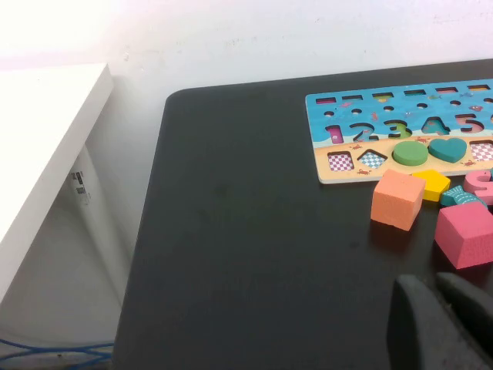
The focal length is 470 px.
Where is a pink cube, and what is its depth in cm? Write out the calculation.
Location: (465, 233)
Endpoints: (463, 203), (463, 268)
Size in the image = 268 - 203 = 65 px
Real size ~ 5.4 cm
Distance from the camera = focal length * real size / size in the image = 470 * 5.4 / 65 = 39.0 cm
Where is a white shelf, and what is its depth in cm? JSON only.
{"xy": [46, 147], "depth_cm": 49.7}
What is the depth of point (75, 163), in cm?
65.1
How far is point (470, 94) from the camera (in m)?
0.586
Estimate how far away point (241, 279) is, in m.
0.380
